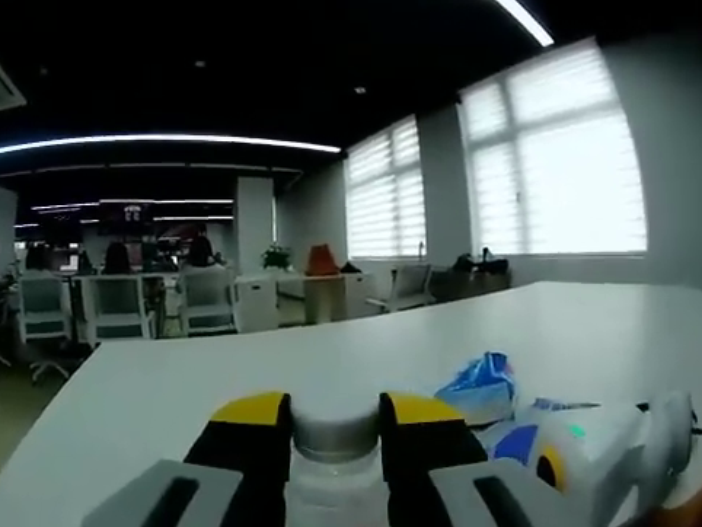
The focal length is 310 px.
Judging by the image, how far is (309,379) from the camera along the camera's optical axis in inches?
21.06

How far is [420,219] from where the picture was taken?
3.547 meters

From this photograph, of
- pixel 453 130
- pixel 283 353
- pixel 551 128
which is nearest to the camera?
pixel 283 353

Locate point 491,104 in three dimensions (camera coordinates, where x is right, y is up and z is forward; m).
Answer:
(1.403, 1.550, 2.509)

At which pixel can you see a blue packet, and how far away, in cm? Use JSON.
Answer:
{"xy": [479, 383], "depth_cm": 35.5}

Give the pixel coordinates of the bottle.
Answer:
(337,521)

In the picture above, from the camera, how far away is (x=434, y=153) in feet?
10.569

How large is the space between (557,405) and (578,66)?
2762 mm

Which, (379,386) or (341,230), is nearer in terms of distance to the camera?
(379,386)

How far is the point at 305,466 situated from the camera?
0.337ft

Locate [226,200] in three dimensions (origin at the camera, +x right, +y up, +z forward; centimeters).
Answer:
(-212.1, 106.2, 486.2)

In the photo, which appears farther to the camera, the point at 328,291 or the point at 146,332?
the point at 328,291

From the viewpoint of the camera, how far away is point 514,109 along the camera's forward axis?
7.515ft

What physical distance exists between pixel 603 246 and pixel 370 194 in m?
3.216

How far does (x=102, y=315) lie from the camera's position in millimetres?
1889

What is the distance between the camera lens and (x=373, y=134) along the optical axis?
4.218 m

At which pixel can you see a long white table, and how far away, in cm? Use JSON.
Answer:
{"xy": [363, 354], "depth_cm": 67.7}

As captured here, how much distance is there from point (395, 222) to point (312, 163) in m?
2.133

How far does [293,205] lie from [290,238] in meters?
0.594

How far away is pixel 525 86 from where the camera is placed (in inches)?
84.21
